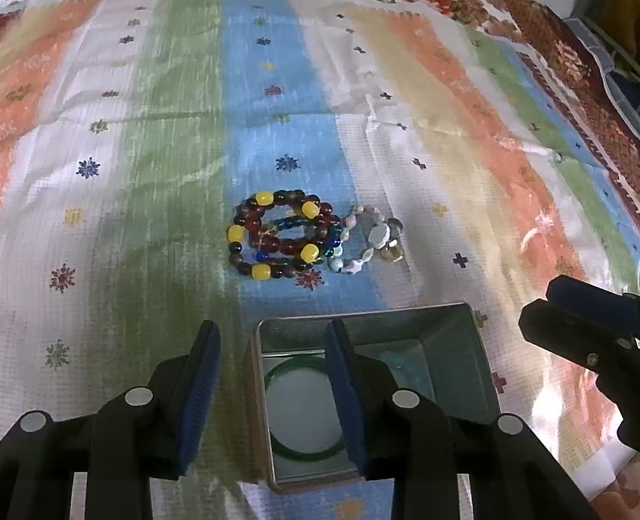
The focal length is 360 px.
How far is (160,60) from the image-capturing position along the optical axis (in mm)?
358

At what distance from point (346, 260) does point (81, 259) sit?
0.209 meters

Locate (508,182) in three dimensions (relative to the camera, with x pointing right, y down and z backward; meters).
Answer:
(0.240, -0.093, -0.402)

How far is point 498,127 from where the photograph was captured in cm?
47.0

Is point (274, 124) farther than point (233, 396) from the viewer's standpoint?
Yes

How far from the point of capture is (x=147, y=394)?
7.2 centimetres

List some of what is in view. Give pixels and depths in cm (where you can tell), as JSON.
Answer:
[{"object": "multicoloured bead bracelet", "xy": [277, 236]}, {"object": "green bangle", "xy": [297, 455]}, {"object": "metal box", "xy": [476, 355], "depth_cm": 21.1}, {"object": "striped cloth", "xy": [160, 139], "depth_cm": 30.4}, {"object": "pale shell bracelet", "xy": [375, 238]}]

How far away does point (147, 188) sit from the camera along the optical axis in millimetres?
275

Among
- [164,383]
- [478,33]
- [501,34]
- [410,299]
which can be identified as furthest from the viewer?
[501,34]

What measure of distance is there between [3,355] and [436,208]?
0.393m

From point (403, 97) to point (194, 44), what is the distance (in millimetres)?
281

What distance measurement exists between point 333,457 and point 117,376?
15.1 cm

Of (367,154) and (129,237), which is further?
(367,154)

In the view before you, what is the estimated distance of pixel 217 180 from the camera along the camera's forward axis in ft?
0.982

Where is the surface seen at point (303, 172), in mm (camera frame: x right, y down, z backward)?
(-14, -81, -326)

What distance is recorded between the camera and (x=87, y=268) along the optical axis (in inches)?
8.78

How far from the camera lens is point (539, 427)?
247mm

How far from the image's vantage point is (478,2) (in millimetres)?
715
